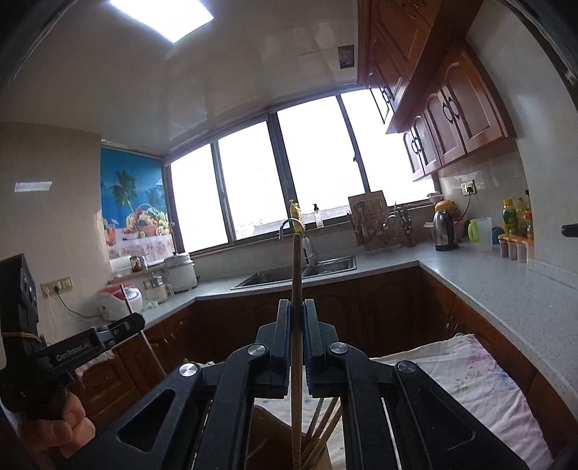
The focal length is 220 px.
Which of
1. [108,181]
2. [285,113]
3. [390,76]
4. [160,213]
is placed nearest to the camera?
[390,76]

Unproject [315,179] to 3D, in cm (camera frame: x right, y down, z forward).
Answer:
(19.2, -59.6, 187.3)

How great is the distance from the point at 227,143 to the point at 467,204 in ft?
7.252

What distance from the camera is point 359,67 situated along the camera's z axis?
1293 mm

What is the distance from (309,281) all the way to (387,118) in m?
1.305

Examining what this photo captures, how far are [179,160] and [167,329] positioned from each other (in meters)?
1.903

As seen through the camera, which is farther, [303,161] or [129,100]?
[303,161]

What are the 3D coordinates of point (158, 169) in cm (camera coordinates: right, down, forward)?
(-151.9, -88.3, 205.6)

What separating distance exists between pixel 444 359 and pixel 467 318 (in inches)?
10.70

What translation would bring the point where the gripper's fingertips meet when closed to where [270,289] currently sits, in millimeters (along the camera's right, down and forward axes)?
(-133, 201, 1142)

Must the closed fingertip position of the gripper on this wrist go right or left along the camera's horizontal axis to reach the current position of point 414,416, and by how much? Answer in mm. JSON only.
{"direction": "right", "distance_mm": 32}

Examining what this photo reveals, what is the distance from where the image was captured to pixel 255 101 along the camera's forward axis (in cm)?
168.4

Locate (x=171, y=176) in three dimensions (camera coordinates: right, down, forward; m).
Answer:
(-1.400, -0.812, 2.178)

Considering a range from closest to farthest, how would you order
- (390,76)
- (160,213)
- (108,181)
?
(390,76)
(108,181)
(160,213)

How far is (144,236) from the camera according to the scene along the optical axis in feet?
5.840

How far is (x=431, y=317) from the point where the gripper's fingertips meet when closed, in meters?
1.091

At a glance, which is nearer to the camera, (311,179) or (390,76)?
(390,76)

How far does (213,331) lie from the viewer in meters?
1.411

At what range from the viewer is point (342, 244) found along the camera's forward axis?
1.717 meters

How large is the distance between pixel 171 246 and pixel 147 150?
111.0cm

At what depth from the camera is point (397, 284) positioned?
1.105 metres

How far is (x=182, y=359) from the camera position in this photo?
3.715 ft

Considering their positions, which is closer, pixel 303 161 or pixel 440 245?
pixel 440 245

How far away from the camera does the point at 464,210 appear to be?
4.054 feet

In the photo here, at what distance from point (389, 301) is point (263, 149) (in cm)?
168.9

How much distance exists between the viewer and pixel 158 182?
2.059 metres

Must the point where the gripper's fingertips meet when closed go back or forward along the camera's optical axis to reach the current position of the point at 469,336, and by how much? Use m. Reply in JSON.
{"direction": "forward", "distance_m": 0.260}
